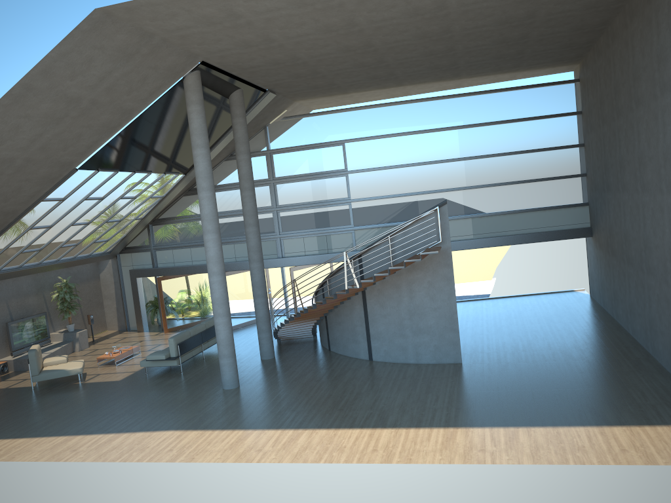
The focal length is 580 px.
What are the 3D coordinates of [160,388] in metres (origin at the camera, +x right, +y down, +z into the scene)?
(-4.09, 3.19, 13.55)

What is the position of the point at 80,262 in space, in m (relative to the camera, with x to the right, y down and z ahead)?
(-8.48, 0.36, 19.36)

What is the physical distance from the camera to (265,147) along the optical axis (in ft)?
61.4

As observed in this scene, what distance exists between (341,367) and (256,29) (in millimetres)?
7557

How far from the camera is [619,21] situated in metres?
12.2

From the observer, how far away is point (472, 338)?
48.8 ft

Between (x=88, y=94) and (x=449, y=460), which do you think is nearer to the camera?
(x=449, y=460)

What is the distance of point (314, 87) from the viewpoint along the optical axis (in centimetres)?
1632

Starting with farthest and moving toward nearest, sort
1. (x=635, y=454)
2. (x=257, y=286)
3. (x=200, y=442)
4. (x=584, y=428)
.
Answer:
(x=257, y=286)
(x=200, y=442)
(x=584, y=428)
(x=635, y=454)

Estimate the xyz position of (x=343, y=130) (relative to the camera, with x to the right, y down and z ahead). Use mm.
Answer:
(256, -3777, 18156)

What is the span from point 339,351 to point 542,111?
9.59 m

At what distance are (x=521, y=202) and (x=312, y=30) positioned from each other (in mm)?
9588

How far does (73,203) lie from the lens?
14817mm

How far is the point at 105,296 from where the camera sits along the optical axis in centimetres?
2186

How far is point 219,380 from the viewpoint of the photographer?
13.7m

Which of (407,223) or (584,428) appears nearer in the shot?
(584,428)

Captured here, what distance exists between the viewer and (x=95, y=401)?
13069 millimetres

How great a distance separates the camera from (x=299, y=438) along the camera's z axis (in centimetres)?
967

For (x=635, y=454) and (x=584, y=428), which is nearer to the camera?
(x=635, y=454)

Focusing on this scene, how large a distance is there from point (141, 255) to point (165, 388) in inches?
336

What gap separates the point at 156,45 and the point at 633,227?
34.2 ft

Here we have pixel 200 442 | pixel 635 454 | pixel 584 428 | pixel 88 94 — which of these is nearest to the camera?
pixel 635 454

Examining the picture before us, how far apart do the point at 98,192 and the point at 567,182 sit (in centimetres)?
1352
